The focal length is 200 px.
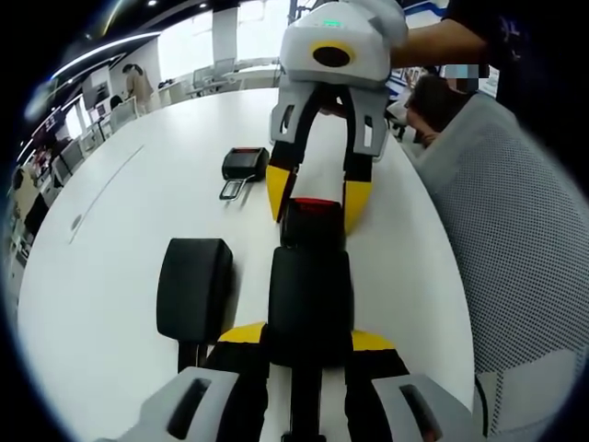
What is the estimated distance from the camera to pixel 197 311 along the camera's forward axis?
0.343 ft

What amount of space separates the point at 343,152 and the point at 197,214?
0.21m

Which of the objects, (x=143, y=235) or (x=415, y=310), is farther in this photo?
(x=143, y=235)

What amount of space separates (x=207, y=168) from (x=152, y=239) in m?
0.12

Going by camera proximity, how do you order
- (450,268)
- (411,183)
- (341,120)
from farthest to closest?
(341,120) > (411,183) > (450,268)

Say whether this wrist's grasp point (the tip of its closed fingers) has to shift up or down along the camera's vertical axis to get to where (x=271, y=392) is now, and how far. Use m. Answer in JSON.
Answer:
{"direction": "down", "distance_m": 0.047}

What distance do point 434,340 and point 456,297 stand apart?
1.99 inches

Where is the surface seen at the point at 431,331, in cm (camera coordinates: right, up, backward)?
(10.7, -8.1, -12.0)

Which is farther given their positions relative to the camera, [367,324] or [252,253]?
[252,253]

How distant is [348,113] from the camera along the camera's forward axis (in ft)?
0.48

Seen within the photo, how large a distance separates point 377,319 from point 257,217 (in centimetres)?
14.0

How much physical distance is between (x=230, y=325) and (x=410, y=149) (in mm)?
923

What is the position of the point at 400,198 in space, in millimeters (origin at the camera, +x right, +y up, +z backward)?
(119, 43, -211)

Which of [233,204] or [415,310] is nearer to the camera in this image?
[415,310]

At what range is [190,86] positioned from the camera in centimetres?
199.4

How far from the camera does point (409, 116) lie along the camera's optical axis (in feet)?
2.50

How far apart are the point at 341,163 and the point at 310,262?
0.584 feet

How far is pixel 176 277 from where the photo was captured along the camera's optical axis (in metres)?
0.11

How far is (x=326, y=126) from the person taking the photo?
1.064 feet

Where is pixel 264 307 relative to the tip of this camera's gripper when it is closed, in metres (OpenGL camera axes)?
(-0.031, 0.005, -0.019)

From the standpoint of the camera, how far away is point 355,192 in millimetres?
154

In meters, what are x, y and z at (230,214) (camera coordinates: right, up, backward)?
(-0.072, 0.020, -0.187)

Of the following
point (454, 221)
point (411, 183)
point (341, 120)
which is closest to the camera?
point (454, 221)

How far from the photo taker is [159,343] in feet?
0.35

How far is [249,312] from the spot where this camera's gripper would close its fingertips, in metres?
0.04

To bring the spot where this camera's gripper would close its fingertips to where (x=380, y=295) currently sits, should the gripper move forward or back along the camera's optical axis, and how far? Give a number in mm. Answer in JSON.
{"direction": "forward", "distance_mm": 27}

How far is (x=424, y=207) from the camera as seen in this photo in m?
0.20
